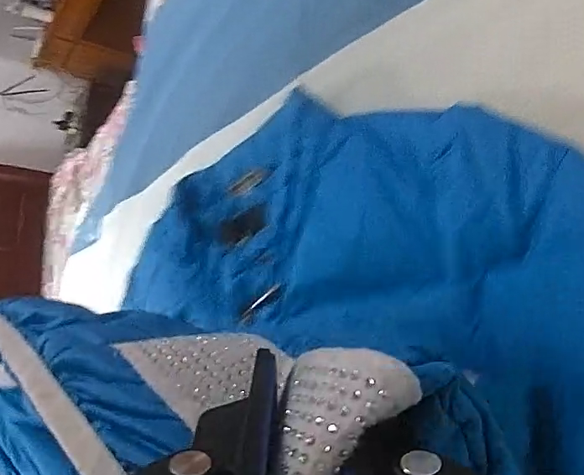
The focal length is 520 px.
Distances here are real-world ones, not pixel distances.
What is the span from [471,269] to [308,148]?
0.123m

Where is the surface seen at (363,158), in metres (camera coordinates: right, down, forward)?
(0.035, -0.039, 0.249)

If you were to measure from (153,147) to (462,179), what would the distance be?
40.5cm

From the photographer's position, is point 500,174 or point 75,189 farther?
point 75,189

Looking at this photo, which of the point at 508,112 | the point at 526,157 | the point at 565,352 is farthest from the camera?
the point at 508,112

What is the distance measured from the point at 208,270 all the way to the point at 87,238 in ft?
1.374

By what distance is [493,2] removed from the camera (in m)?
0.223

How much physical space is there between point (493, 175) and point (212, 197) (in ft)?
0.772

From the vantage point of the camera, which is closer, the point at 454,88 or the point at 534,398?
the point at 534,398

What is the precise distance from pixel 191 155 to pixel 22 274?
2294mm

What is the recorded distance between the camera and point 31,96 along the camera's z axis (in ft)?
8.859

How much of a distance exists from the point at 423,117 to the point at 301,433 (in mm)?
171

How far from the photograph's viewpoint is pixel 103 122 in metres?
2.555

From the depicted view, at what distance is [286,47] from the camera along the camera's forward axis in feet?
1.189

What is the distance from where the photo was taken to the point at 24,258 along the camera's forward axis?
7.774ft

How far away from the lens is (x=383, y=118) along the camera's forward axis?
24.6 cm

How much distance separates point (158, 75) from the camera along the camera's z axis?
57.2 cm

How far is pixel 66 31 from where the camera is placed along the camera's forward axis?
2.503m

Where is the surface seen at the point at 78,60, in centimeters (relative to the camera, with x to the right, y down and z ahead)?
(-126.1, -103.8, 272.0)

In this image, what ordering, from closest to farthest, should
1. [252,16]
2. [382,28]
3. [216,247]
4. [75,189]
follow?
[382,28] → [216,247] → [252,16] → [75,189]

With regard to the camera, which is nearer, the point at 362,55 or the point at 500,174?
the point at 500,174

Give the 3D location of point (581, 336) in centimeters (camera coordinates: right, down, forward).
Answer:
(9.3, 3.2, 14.5)

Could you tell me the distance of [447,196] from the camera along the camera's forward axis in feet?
0.682
